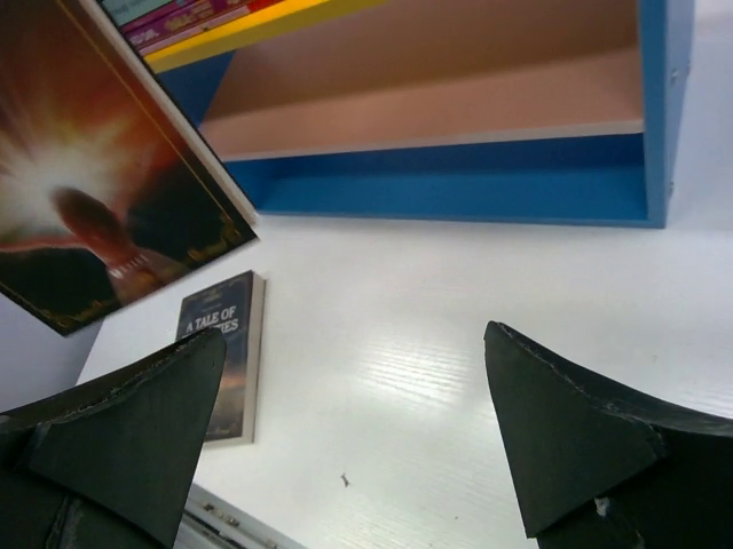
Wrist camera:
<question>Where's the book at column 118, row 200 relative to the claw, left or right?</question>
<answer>Left.</answer>
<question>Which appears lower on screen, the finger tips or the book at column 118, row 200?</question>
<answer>The finger tips.</answer>
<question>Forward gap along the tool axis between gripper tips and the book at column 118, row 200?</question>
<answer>96 mm.</answer>
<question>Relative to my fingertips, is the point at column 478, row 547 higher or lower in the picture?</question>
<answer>Lower.</answer>
